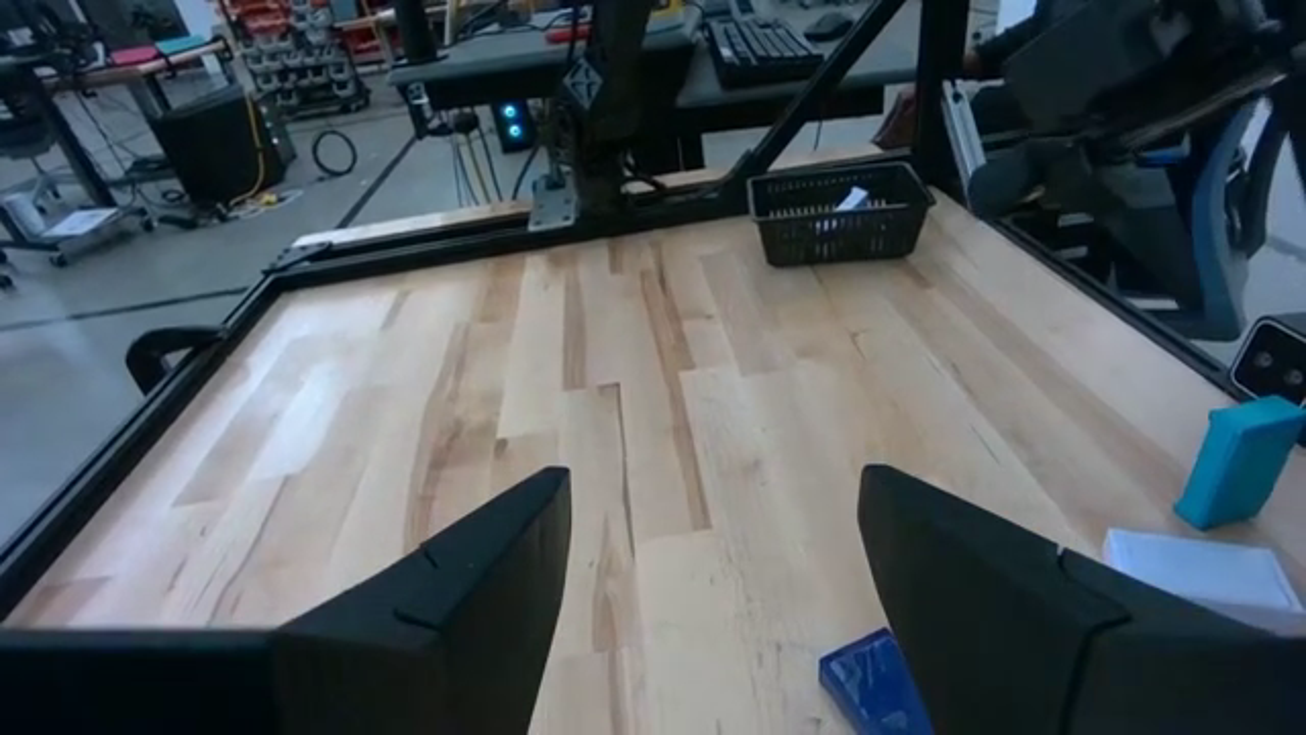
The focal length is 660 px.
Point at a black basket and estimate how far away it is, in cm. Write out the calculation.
Pixel: (813, 235)
Opposite edges: (755, 221), (930, 206)
Span in pixels = sqrt((930 - 755)^2 + (221 - 206)^2) = 176 px
Physical span ≈ 14.7 cm
Distance = focal length * physical span / span in pixels = 660 * 14.7 / 176 = 55.1 cm
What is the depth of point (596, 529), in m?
0.369
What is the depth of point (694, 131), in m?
0.962
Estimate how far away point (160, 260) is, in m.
3.467
